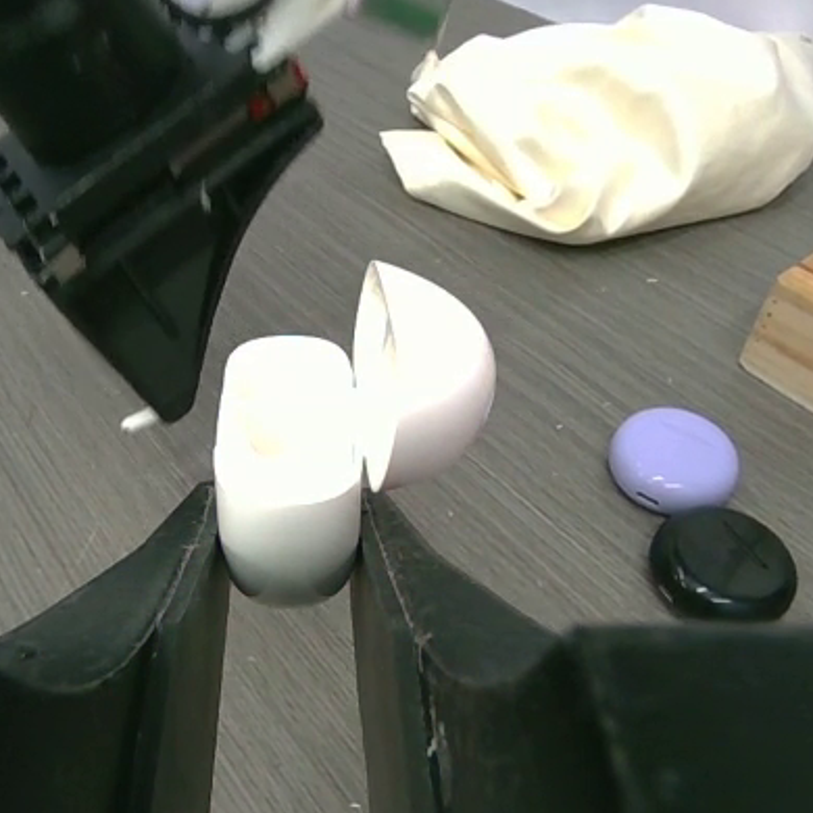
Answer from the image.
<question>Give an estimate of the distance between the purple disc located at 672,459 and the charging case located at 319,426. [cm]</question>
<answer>about 25.1cm</answer>
